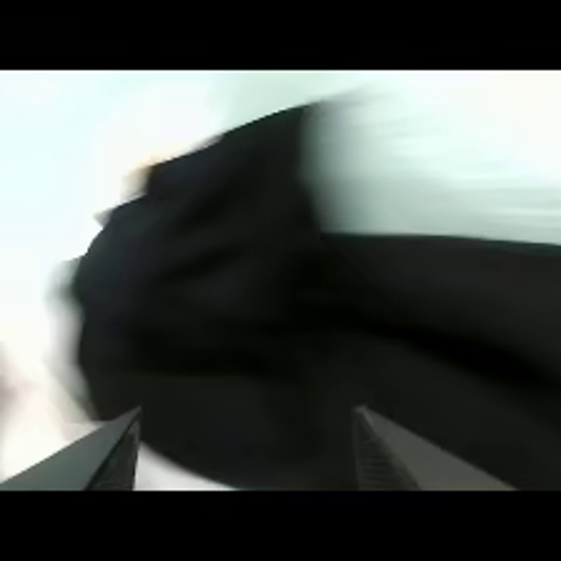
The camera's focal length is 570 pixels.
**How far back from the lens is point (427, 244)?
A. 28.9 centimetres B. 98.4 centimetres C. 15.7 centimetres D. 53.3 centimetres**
A.

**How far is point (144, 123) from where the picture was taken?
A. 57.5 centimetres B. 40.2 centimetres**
B.

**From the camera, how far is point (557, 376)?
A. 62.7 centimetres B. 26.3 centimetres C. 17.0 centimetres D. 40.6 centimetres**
B.

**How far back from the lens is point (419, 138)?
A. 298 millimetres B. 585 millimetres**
A.

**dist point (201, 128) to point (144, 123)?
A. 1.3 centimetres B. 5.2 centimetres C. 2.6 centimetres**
B.

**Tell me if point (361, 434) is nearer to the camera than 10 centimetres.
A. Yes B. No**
B.

